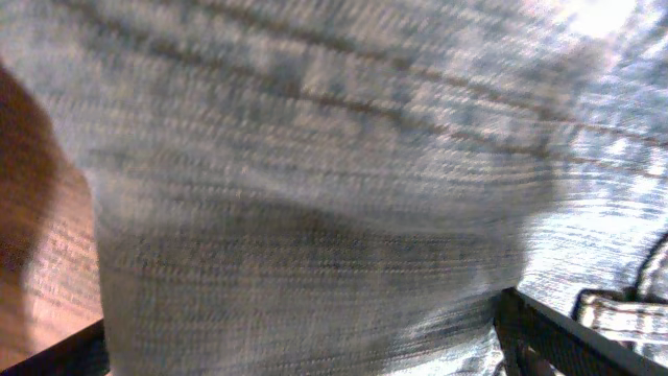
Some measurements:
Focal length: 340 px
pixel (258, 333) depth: 9.0 centimeters
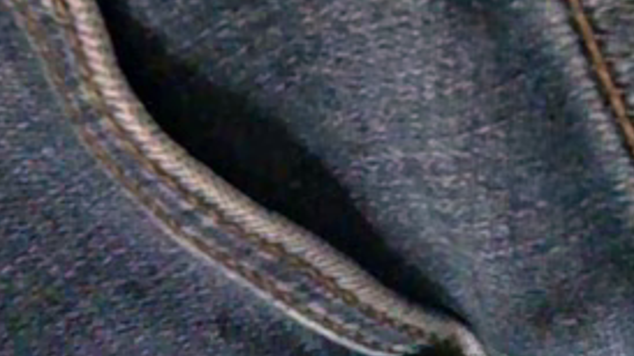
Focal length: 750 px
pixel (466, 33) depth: 8.3 centimeters
